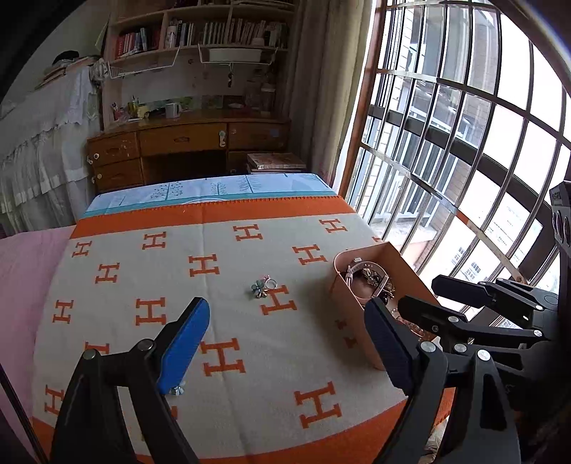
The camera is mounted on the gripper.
**Question:** what depth is the spot at pixel (282, 111) at
I need it in millimeters. Digits only.
**Answer:** 1194

**Question:** Length of the straight line joining the spot at pixel (436, 171) and the spot at pixel (155, 84), in millimeters? Digits only.
**Answer:** 1740

**Question:** How far back from the lens is the spot at pixel (155, 84), in millimeters? Digits only.
**Answer:** 1045

**Question:** Which is closer to the camera if you compare the spot at pixel (436, 171) and the spot at pixel (347, 400)?
**Answer:** spot at pixel (347, 400)

